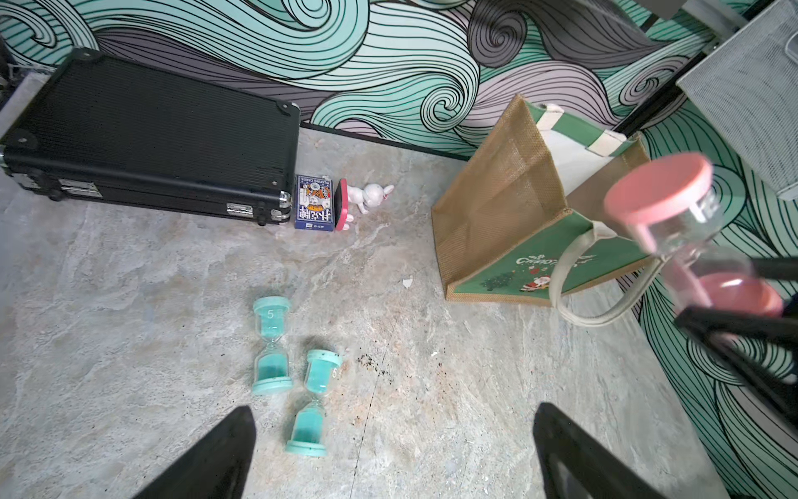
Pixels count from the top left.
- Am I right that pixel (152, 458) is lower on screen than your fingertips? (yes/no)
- Yes
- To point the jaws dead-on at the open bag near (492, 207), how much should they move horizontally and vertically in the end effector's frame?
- Right 14.0 centimeters / down 3.4 centimeters
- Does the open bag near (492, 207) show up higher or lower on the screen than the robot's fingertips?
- Higher
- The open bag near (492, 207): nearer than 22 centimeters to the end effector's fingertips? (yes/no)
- No
